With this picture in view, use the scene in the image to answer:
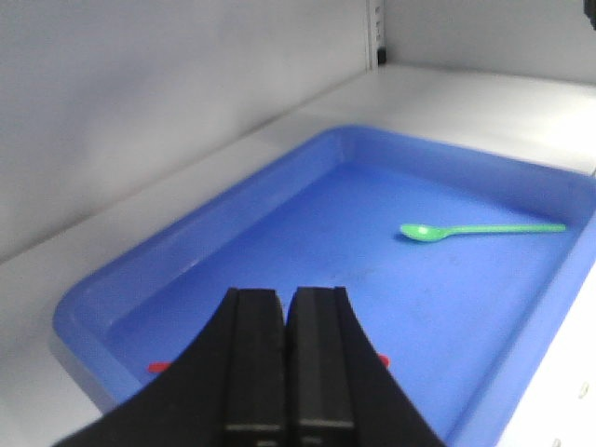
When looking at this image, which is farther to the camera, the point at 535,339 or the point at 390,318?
the point at 390,318

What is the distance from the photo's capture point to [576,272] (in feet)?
0.845

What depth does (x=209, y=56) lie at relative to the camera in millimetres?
511

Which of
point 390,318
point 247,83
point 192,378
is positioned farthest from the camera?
point 247,83

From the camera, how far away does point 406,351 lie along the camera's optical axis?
26.2 centimetres

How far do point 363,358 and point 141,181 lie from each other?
44.7 centimetres

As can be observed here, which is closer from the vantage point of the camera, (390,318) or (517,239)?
(390,318)

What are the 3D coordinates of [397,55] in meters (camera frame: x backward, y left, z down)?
(-0.704, -0.168, -0.224)

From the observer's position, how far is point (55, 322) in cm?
28.4

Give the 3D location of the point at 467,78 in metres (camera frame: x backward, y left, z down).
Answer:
(-0.617, -0.240, -0.165)

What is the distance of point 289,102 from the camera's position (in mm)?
620

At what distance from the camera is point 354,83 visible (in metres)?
0.669

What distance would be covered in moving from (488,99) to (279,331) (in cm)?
53.8

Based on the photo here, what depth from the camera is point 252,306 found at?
0.106 meters

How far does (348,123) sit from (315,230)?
223 mm

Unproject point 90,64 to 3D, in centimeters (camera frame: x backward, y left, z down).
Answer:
(-42.5, 18.0, -12.6)

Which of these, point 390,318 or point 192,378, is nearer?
point 192,378

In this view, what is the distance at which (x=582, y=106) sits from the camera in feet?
1.645

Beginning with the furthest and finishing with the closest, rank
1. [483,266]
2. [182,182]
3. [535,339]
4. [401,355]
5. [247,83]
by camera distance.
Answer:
1. [247,83]
2. [182,182]
3. [483,266]
4. [401,355]
5. [535,339]

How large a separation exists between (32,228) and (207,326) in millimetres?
399

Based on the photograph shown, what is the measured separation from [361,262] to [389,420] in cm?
25.6

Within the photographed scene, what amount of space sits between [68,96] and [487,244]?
0.375m

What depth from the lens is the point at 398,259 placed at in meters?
0.328
